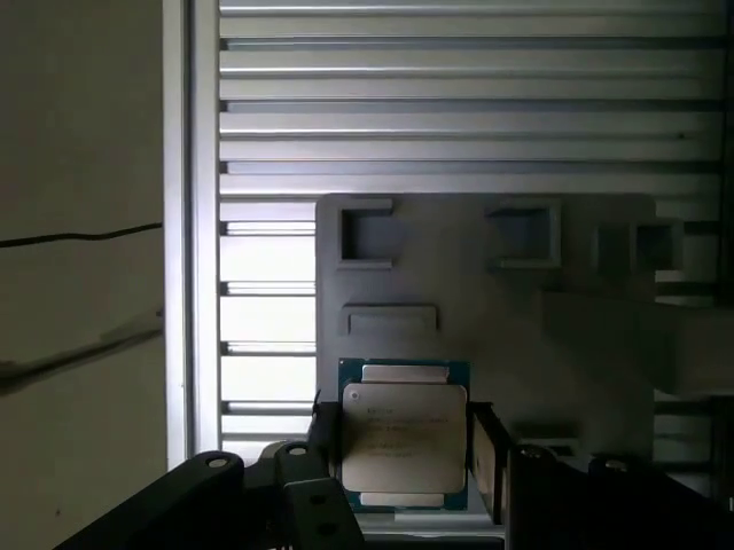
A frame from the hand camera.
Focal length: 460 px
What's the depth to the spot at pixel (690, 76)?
28.8 cm

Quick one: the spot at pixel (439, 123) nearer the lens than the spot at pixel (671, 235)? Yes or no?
No

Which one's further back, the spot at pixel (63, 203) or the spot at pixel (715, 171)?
The spot at pixel (63, 203)

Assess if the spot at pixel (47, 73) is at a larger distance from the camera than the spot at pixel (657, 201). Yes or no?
Yes

